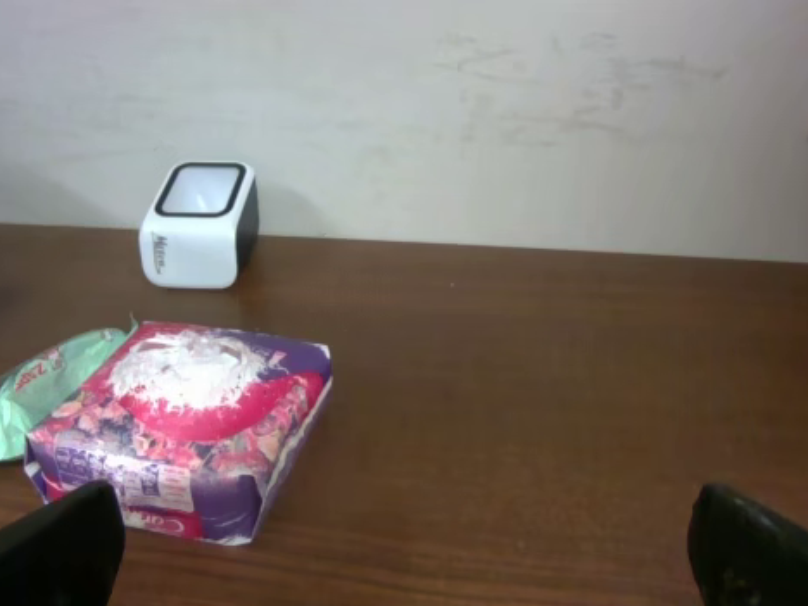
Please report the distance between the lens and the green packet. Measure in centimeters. 32.3 centimeters.
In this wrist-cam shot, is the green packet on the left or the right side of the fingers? Left.
